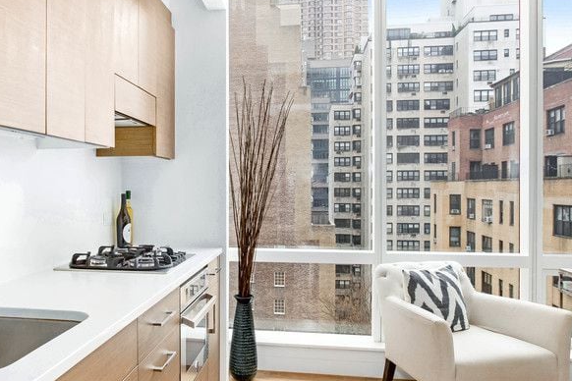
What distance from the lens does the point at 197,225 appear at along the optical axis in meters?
3.19

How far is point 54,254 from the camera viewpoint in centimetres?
228

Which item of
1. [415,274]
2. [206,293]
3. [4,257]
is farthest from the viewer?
[415,274]

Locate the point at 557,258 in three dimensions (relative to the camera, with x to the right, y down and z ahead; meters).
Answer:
(1.68, 0.43, 3.71)

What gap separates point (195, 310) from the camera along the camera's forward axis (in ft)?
7.70

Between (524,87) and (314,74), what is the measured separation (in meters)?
1.35

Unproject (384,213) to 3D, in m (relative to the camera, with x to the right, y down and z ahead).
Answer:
(0.64, 0.16, 3.77)

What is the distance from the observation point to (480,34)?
12.5 ft

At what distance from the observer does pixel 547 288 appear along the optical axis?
12.3ft

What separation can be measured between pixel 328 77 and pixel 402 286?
150 centimetres

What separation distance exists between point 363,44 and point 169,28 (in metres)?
1.41

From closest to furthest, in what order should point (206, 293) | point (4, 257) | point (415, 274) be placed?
1. point (4, 257)
2. point (206, 293)
3. point (415, 274)

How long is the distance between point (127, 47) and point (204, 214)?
1.19m

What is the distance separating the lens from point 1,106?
51.5 inches

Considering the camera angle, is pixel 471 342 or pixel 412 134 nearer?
pixel 471 342

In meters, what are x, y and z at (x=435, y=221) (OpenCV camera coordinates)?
(0.97, 0.21, 3.79)

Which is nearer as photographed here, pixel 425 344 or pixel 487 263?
pixel 425 344

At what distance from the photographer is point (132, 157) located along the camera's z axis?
10.3ft

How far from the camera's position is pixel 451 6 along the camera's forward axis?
380cm

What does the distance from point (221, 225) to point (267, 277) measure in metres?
0.75

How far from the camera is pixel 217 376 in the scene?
118 inches

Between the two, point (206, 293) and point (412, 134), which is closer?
point (206, 293)

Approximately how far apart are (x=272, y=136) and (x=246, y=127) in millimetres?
198
